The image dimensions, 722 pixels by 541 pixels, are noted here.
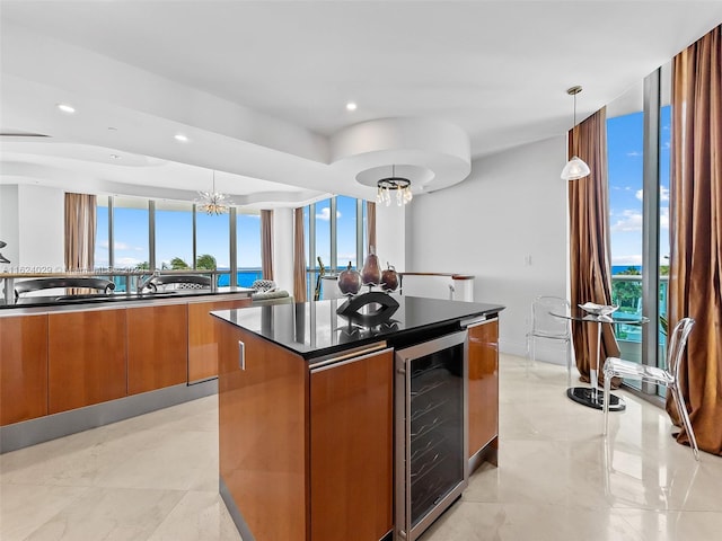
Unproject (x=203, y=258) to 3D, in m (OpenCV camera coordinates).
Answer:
(-4.16, -0.31, 8.38)

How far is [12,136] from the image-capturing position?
3859mm

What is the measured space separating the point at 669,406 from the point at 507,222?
8.53 feet

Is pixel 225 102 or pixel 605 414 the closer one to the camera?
pixel 605 414

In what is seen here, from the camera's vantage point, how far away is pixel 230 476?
1.49 meters

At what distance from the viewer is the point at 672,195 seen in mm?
2389

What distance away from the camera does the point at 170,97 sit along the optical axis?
2633mm

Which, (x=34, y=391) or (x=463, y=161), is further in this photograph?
(x=463, y=161)

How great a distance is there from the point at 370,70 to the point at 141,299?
102 inches

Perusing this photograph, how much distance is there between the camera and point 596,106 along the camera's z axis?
3074 millimetres

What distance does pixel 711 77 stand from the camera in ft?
6.84

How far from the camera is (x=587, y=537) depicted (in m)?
1.39

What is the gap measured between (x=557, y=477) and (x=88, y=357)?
3.18 metres

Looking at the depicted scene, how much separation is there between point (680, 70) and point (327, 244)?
6.62m

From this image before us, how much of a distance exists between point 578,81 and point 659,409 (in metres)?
2.83

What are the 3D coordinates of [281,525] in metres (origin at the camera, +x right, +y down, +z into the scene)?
(-0.27, 0.87, 1.08)

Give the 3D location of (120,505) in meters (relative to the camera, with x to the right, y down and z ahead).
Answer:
(-1.20, 1.18, 1.58)

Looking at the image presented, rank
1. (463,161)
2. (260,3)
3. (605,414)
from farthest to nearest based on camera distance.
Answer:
(463,161), (605,414), (260,3)

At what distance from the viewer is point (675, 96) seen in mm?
2338

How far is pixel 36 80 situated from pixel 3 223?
6.30 metres

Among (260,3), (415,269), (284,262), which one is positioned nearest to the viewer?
(260,3)

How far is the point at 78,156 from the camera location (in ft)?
15.7

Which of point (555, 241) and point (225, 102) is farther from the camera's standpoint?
point (555, 241)
